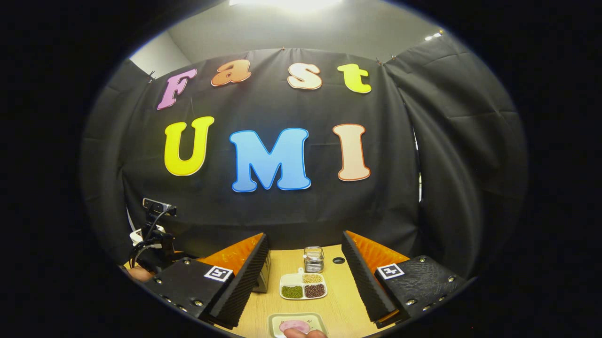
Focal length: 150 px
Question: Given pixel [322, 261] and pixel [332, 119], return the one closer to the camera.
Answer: pixel [322, 261]

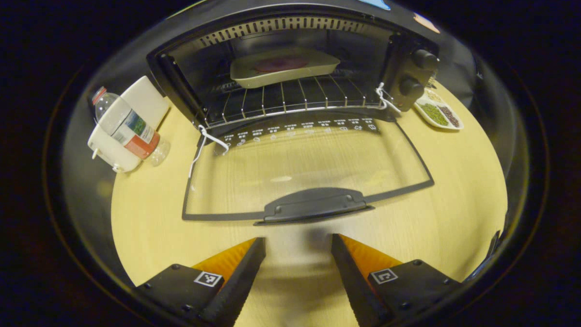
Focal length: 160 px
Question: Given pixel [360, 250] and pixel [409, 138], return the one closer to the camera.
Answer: pixel [360, 250]

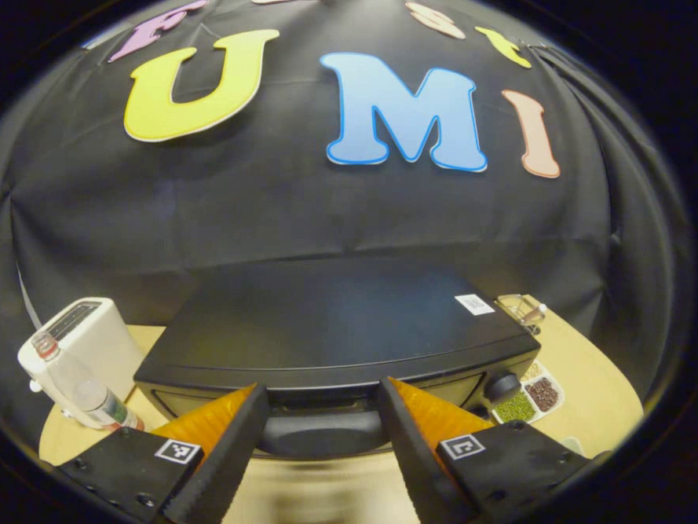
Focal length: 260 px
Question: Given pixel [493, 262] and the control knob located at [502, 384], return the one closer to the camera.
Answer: the control knob located at [502, 384]

